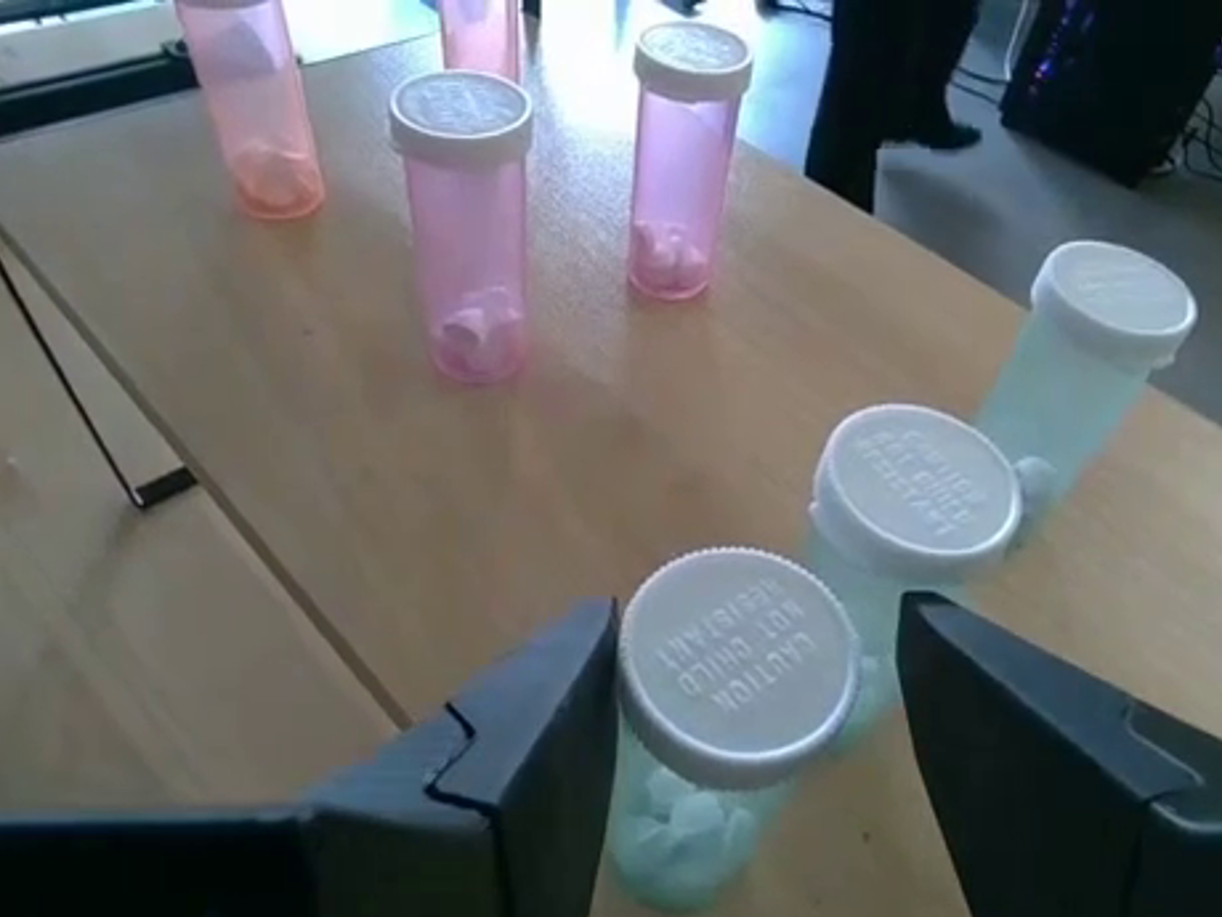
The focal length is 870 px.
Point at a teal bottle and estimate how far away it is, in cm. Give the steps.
Position in the image: (729, 697)
Edges: (621, 724), (836, 737)
Apparent size = sqrt((836 - 621)^2 + (737 - 724)^2) = 215 px
True size: about 2.2 cm
Depth = focal length * true size / apparent size = 870 * 2.2 / 215 = 8.9 cm
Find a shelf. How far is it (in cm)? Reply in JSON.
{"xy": [357, 479], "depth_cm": 17.7}
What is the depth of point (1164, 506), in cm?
20.2
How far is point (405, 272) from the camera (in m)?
0.223
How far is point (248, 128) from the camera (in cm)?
21.4
